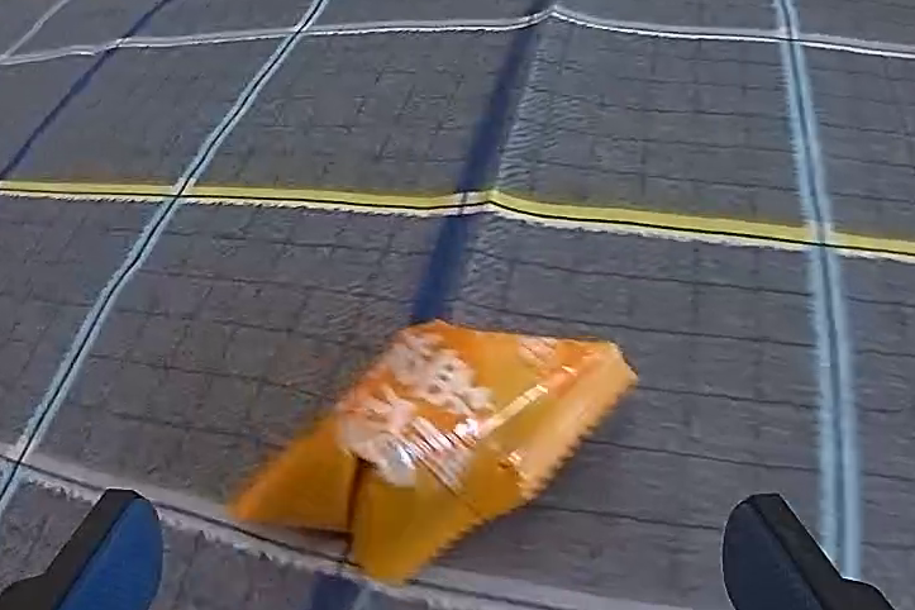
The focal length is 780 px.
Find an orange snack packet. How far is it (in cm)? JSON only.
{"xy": [460, 423], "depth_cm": 14.2}
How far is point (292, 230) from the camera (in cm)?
23.7
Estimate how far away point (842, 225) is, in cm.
19.8
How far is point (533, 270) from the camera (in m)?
0.207
